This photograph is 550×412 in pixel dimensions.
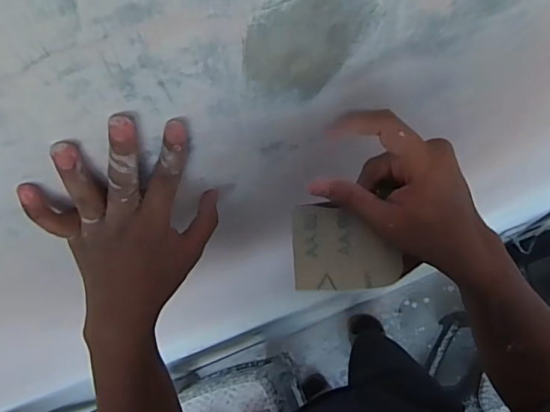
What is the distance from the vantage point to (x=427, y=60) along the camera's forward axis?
356mm

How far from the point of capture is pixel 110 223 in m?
0.354

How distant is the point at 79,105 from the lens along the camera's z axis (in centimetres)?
27.5

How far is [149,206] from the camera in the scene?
1.155 feet

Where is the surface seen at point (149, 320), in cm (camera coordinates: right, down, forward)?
(-9.7, 9.1, 38.8)

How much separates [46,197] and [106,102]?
97 mm

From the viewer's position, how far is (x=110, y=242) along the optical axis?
36.2 cm

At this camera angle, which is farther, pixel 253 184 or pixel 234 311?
pixel 234 311

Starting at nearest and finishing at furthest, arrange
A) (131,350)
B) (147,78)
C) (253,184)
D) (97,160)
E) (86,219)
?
(147,78)
(97,160)
(86,219)
(131,350)
(253,184)

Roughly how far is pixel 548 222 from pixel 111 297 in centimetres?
123.3

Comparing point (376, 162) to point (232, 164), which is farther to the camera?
point (232, 164)

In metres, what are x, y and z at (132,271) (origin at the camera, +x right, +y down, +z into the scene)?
(-0.106, 0.050, 0.373)

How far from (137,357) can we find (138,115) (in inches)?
7.93

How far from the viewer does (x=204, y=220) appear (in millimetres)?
406

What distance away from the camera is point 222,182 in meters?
0.419

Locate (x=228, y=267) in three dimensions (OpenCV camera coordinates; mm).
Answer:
(-107, 149, 1156)

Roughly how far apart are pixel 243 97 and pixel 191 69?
0.049 m

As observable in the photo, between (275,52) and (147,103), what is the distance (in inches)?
3.18

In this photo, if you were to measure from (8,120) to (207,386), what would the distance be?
94.7 cm

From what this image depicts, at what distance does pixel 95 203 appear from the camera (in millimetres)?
340

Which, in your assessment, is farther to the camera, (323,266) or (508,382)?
(508,382)

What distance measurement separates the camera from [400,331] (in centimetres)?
153.5

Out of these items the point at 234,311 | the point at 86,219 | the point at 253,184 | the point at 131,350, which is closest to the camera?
the point at 86,219
